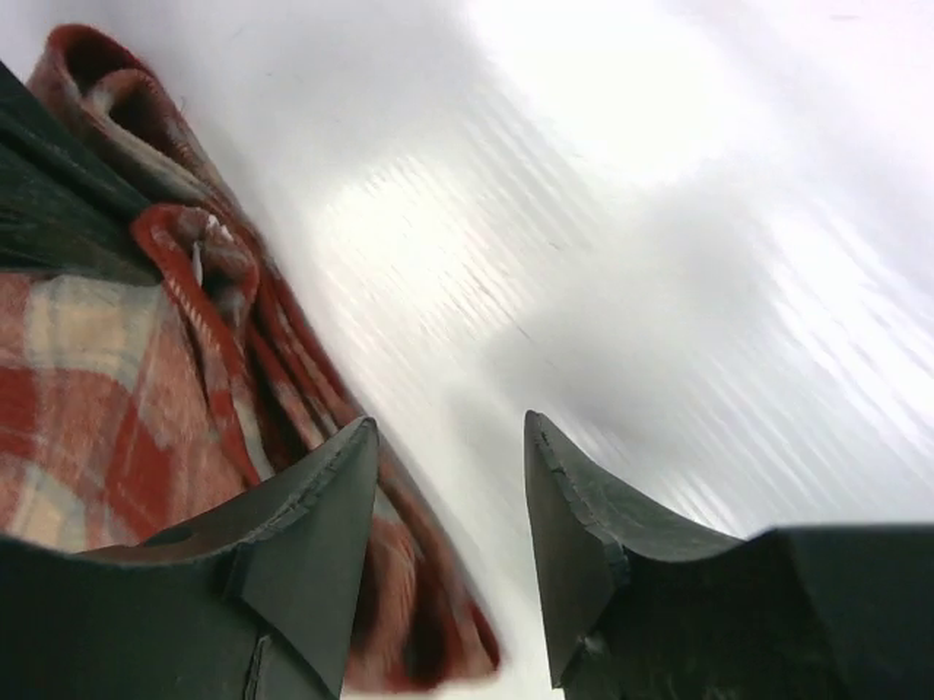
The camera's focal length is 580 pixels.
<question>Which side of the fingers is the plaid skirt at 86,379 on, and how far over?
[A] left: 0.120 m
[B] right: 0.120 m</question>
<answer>A</answer>
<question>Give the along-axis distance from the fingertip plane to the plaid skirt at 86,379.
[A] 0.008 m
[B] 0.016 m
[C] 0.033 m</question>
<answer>C</answer>
